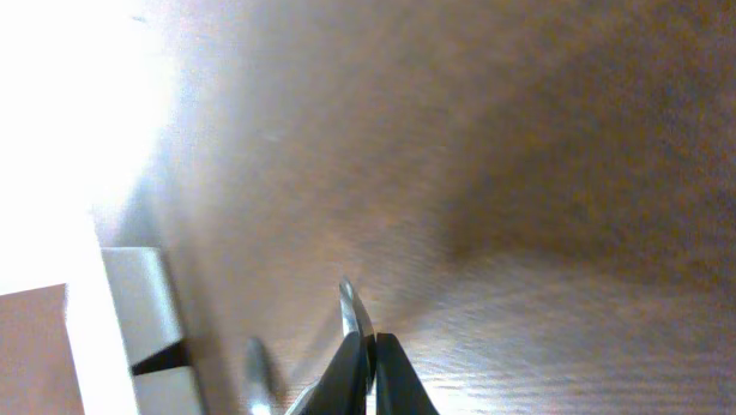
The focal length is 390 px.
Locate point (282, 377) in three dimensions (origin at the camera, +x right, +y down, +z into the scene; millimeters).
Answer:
(-44, 87, 199)

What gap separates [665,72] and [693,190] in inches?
0.86

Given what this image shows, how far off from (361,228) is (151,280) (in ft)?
0.819

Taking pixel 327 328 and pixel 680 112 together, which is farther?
pixel 327 328

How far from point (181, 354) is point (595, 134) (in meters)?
0.343

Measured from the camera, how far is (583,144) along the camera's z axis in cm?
8.2

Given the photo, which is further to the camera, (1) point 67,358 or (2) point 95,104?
(1) point 67,358

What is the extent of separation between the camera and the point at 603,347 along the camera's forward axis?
8.4 cm

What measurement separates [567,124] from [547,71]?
0.041 feet

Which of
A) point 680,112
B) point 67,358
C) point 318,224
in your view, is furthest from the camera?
point 67,358

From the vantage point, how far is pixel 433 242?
11.5cm

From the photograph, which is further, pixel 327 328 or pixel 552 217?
pixel 327 328

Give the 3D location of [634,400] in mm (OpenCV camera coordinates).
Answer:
(56, 41, 81)

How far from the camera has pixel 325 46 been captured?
5.46 inches

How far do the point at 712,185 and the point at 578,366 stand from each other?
0.047 meters

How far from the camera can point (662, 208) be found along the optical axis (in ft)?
0.241

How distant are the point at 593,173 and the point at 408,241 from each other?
0.057 metres

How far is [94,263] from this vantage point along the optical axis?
282mm

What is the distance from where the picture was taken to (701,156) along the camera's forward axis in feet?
0.224

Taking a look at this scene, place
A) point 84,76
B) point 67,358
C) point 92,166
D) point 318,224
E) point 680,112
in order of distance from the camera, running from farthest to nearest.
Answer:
point 67,358 > point 92,166 > point 84,76 > point 318,224 > point 680,112

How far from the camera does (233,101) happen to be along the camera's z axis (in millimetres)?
197

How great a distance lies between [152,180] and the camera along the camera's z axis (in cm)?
32.4

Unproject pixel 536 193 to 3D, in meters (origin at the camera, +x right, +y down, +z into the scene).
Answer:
(0.039, -0.003, 0.091)
